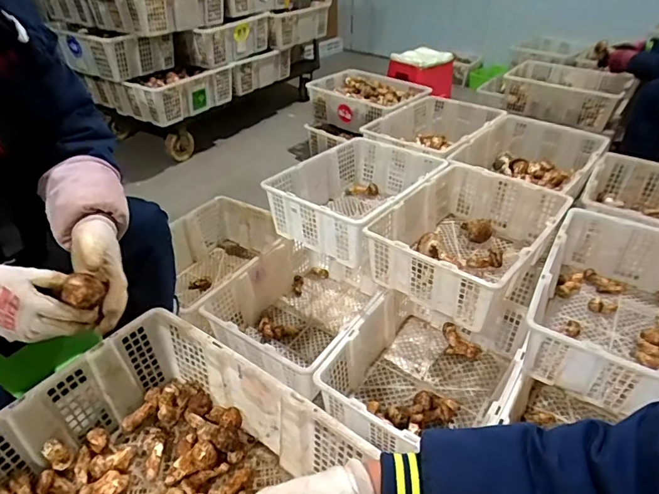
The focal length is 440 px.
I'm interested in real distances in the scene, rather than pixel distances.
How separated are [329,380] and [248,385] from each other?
0.35 metres

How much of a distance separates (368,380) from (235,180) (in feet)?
3.76

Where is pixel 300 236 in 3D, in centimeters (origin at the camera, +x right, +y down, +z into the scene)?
(-8.0, -2.9, 124.6)

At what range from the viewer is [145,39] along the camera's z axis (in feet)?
5.46

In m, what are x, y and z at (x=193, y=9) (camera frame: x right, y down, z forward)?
(-0.513, -0.896, 1.670)

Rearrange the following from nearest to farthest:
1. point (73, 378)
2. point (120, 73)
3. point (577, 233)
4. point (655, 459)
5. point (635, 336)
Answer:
point (655, 459) → point (73, 378) → point (635, 336) → point (577, 233) → point (120, 73)

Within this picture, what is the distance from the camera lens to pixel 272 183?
1287 mm

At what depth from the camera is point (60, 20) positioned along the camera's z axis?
1.84m

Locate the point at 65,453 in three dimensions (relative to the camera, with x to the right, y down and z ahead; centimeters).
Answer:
(-38.7, 30.3, 64.8)

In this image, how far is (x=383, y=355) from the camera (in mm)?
1184

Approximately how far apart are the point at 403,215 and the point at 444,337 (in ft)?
1.17

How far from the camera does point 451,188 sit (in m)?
1.36

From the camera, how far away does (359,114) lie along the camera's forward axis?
6.001ft

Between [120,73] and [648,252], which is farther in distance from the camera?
[120,73]

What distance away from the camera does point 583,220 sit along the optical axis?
3.687ft

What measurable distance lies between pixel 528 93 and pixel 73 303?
1.92 metres

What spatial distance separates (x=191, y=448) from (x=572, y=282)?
3.130 ft

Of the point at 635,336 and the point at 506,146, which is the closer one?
the point at 635,336

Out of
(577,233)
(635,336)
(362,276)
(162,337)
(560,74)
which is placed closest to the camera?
(162,337)

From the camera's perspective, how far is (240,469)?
2.245ft

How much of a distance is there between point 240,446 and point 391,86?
166.8 centimetres

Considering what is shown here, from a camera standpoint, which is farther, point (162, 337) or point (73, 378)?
point (162, 337)

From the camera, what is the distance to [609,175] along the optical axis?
1465mm
